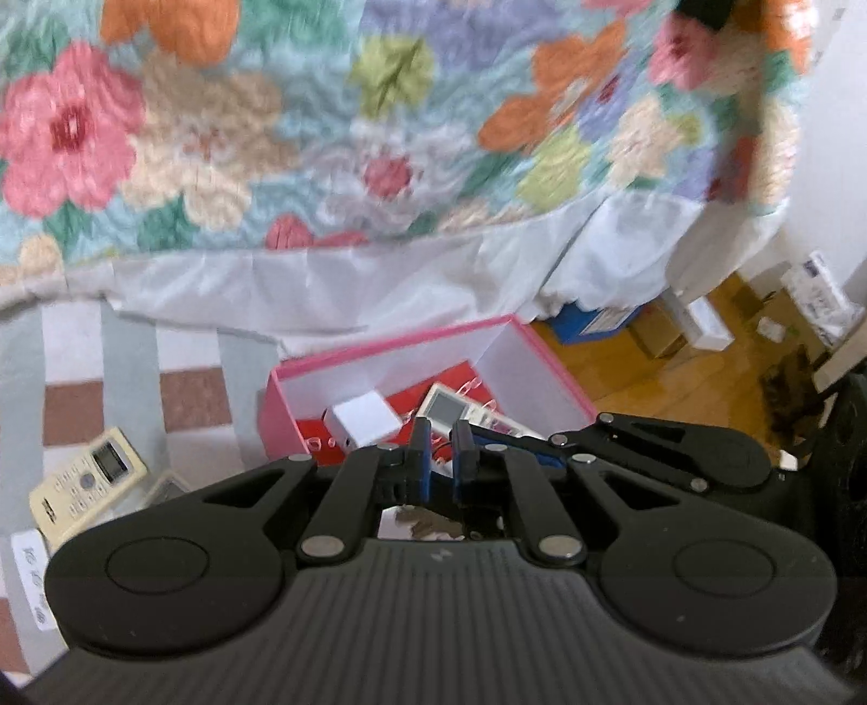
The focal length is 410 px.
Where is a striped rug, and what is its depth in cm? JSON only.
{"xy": [130, 347], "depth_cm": 32.0}
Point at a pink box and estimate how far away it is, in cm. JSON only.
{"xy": [412, 342], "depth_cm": 36.6}
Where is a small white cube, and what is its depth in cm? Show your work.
Location: (364, 418)
Opposite edges: (331, 435), (394, 410)
Size in the image = √((394 - 331)² + (435 - 410)²) = 68 px
Real size ≈ 6.4 cm
Distance from the camera = focal length · real size / size in the image = 410 · 6.4 / 68 = 38.6 cm
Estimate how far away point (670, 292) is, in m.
0.725
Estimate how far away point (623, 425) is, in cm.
15.9
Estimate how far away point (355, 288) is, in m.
0.420
